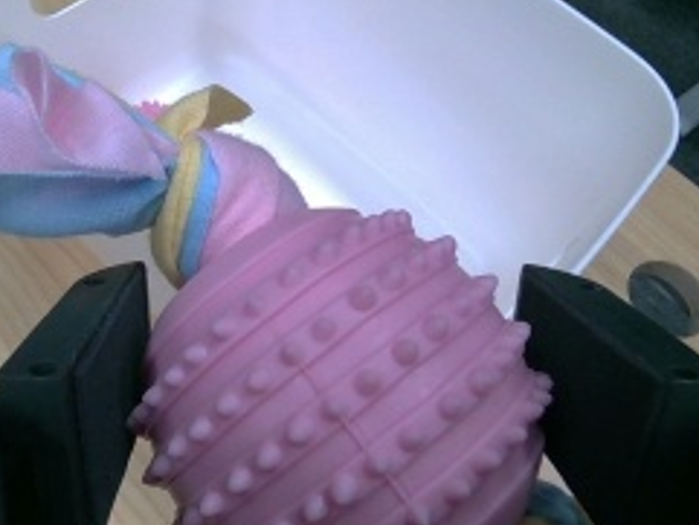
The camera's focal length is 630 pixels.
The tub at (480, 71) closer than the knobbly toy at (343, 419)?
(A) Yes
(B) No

B

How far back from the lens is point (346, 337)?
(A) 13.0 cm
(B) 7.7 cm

B

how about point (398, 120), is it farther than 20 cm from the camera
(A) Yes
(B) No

A

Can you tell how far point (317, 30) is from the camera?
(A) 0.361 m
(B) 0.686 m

A

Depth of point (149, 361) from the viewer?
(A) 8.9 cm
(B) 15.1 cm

A

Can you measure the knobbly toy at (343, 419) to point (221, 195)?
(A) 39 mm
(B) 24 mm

A

